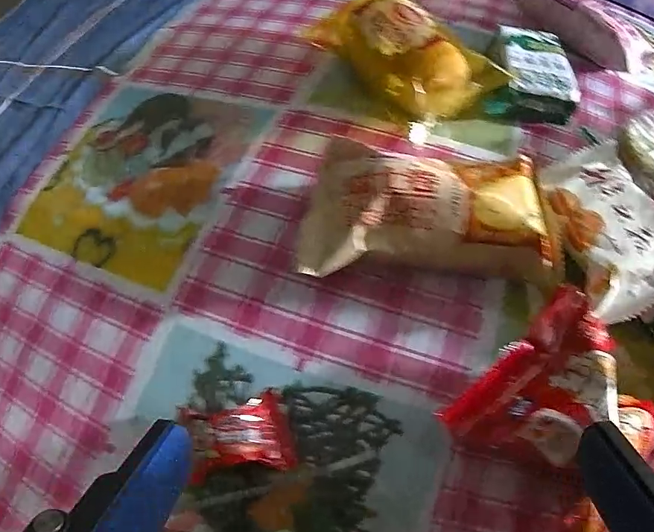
Given pixel x=465, y=332 and the small red sweet packet near x=239, y=438, the farther one from the lens is pixel x=465, y=332.
The distance between the lens and pixel x=547, y=249 is 0.159 m.
In camera coordinates, pixel x=250, y=287 has a depth of 0.185 m.
